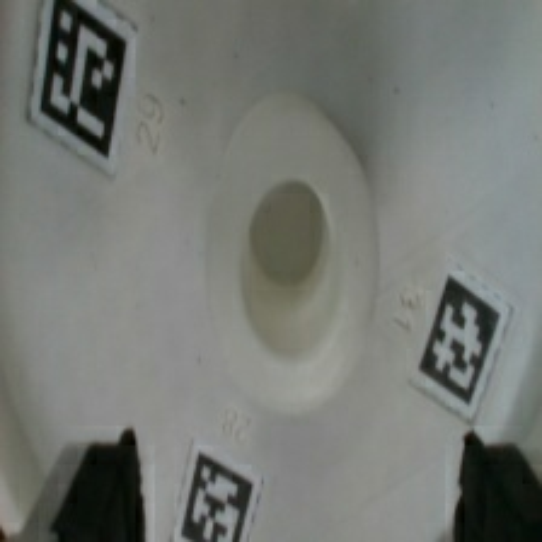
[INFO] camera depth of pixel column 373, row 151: 11 centimetres.
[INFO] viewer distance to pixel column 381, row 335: 12 centimetres.
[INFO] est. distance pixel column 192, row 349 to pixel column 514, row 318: 10 centimetres.
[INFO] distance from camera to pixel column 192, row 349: 12 centimetres.
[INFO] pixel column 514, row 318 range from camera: 12 centimetres.
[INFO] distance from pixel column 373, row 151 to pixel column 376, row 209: 1 centimetre.
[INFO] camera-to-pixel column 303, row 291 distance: 12 centimetres.
